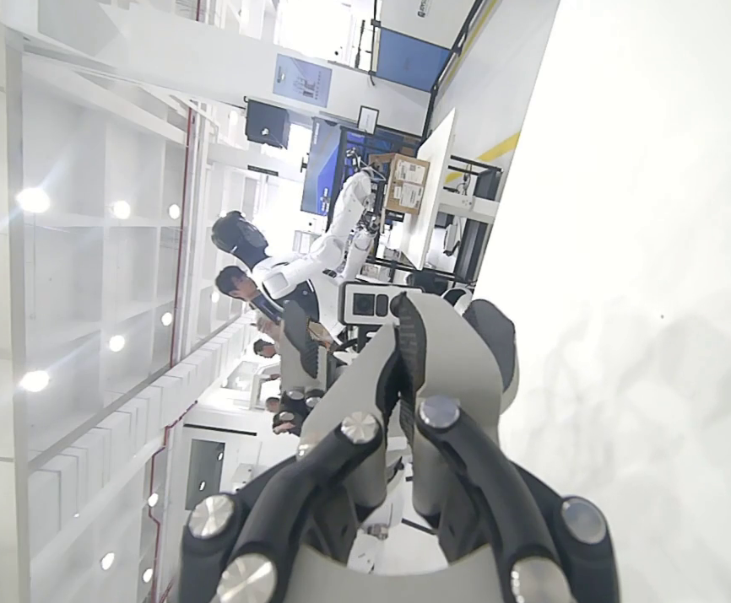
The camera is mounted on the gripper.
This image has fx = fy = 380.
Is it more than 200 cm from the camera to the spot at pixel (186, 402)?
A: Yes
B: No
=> A
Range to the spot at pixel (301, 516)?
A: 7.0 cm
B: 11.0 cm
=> A
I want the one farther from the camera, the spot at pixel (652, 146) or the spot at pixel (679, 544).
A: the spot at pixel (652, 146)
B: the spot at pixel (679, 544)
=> A
